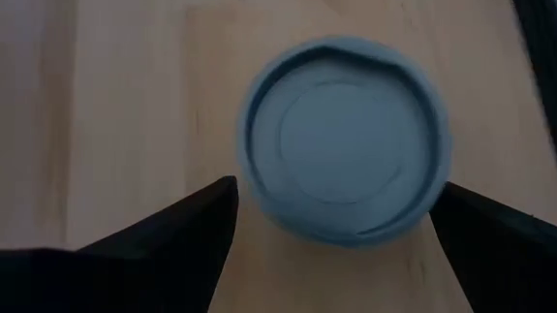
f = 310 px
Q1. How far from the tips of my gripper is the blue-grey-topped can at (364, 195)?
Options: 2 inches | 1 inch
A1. 1 inch

